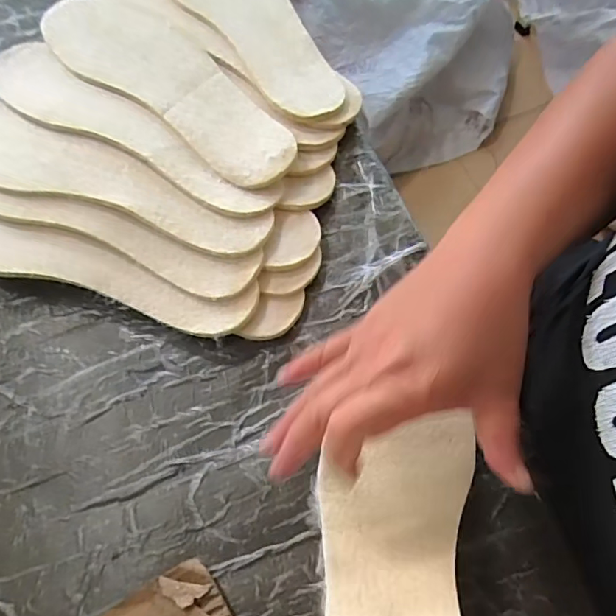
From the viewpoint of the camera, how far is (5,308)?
0.408m

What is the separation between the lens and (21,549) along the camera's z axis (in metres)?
0.335

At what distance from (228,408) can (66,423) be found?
11.3cm

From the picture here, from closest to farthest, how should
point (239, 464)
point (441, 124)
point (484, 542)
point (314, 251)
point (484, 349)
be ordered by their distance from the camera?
point (484, 349), point (484, 542), point (239, 464), point (314, 251), point (441, 124)

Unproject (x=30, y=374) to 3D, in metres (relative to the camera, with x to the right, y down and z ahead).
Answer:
(-0.199, 0.051, 0.384)

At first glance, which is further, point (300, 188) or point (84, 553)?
point (300, 188)

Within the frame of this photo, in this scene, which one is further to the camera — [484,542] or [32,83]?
[32,83]

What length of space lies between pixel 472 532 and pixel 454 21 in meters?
1.372

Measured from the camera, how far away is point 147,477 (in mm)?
348

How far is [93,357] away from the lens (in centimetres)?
38.8

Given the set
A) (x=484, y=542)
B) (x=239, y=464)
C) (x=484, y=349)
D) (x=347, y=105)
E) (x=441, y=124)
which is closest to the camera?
(x=484, y=349)

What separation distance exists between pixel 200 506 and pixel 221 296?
0.474ft

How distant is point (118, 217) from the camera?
1.297 ft

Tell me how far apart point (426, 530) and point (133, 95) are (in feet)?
1.287

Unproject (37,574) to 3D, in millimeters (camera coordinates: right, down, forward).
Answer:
(-173, 174, 328)

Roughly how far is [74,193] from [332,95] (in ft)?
0.717

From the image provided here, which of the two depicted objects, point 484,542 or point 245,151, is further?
point 245,151

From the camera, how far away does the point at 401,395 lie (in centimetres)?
23.8

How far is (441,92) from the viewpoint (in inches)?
54.34

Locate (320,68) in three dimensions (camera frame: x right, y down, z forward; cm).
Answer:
(1.4, -20.1, 46.6)

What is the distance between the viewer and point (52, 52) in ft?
1.543

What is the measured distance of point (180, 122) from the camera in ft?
1.398

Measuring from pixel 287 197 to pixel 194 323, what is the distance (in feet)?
0.401
